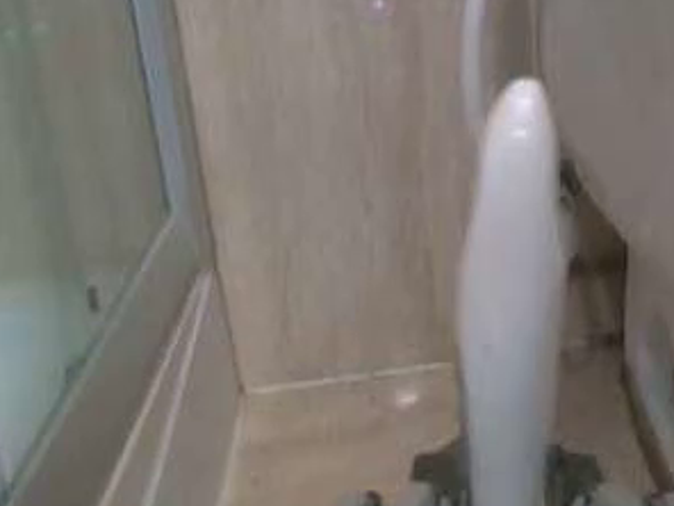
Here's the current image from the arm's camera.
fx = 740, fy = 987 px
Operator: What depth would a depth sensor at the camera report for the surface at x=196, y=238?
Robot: It's roughly 78.6 cm from the lens.
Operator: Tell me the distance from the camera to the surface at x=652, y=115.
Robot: The camera is 43.0 cm from the surface at x=652, y=115.
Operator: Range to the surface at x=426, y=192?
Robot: Somewhere near 80.4 cm.
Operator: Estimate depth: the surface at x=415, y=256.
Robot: The depth is 82.5 cm.
